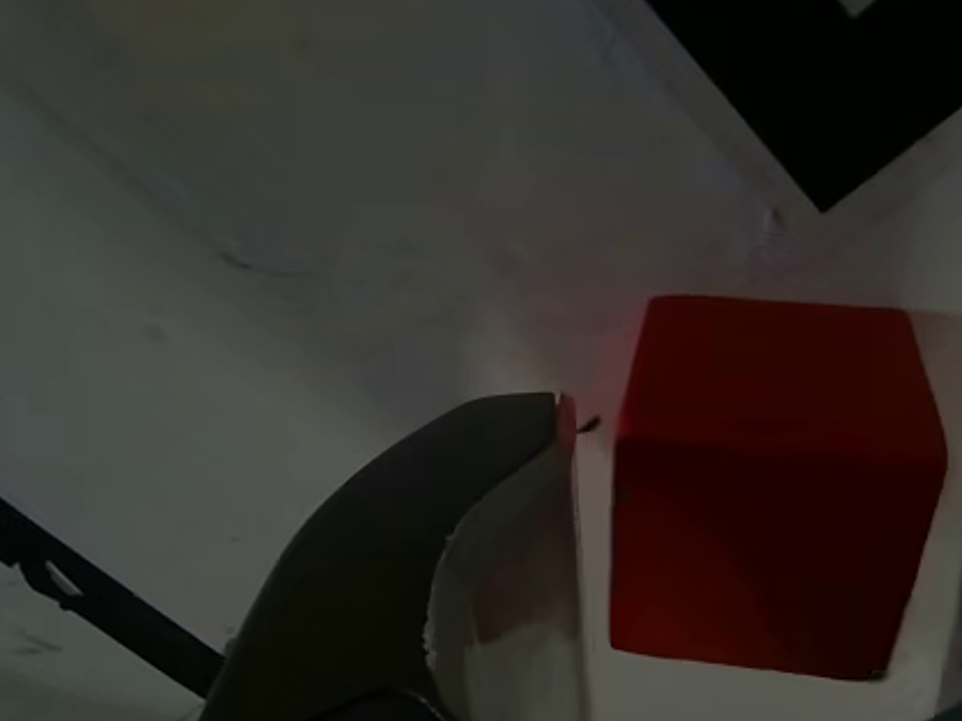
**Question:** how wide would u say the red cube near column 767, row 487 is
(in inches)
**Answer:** 1.5 in

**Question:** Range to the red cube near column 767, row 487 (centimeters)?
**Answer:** 10.7 cm

